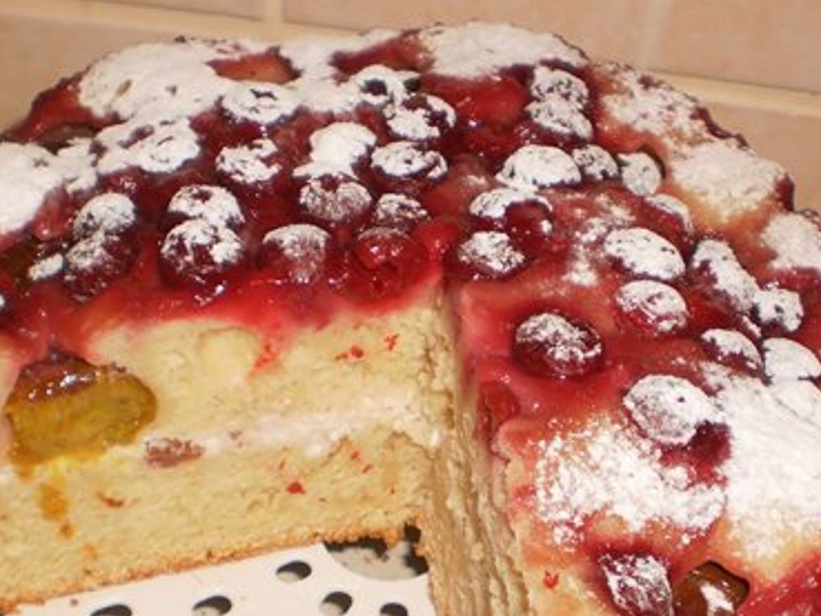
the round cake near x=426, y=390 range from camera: 52.3 centimetres
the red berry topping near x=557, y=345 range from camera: 45.9 centimetres
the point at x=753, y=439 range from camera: 45.6 centimetres
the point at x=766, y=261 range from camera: 50.1 centimetres
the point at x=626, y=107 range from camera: 53.4 centimetres
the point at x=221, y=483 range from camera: 52.9 centimetres
